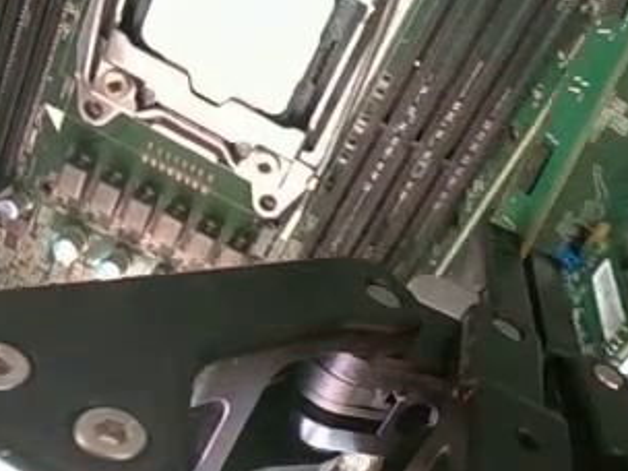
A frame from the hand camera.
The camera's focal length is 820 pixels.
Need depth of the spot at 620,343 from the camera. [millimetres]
~177 millimetres
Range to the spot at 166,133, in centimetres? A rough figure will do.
~25 centimetres
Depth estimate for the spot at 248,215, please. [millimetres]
~260 millimetres
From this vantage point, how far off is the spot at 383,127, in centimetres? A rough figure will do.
~24 centimetres
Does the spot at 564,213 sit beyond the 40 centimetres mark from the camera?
no
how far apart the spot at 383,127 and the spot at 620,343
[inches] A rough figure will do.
~4 inches
